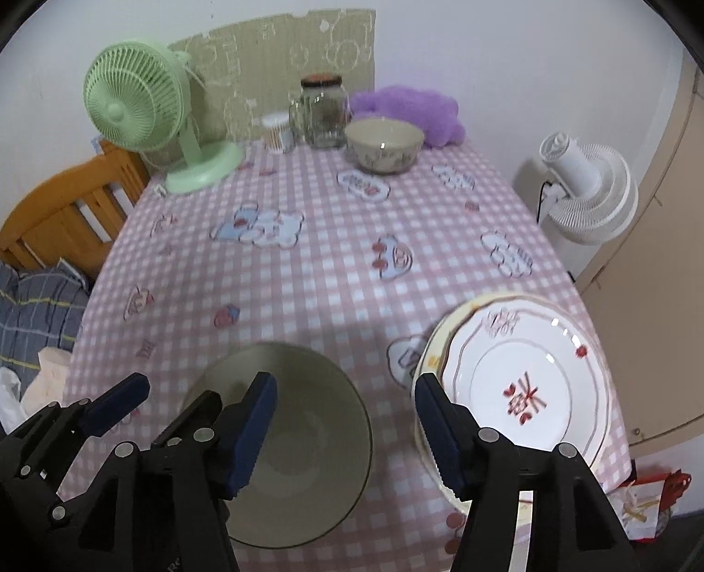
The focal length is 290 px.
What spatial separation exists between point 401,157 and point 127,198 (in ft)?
2.26

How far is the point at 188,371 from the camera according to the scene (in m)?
0.25

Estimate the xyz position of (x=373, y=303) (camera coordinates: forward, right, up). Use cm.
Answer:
(29.2, 2.2, -1.8)

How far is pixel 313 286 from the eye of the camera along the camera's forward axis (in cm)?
30.6

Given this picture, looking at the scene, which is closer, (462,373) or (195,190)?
(462,373)

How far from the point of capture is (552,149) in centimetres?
46.6

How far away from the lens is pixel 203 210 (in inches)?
15.73

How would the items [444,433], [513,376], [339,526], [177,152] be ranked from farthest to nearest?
1. [177,152]
2. [513,376]
3. [339,526]
4. [444,433]

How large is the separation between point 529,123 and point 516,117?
0.05 m

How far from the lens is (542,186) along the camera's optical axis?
0.54 meters

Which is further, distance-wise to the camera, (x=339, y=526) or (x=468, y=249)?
(x=468, y=249)

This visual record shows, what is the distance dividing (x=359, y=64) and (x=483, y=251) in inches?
17.25

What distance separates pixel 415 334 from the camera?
0.27 metres

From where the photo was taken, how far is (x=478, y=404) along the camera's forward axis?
201 mm

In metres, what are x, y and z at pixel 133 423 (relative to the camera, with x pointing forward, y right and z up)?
(0.208, -0.230, -0.140)

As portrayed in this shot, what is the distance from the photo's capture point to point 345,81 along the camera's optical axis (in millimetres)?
471

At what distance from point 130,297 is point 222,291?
152 millimetres
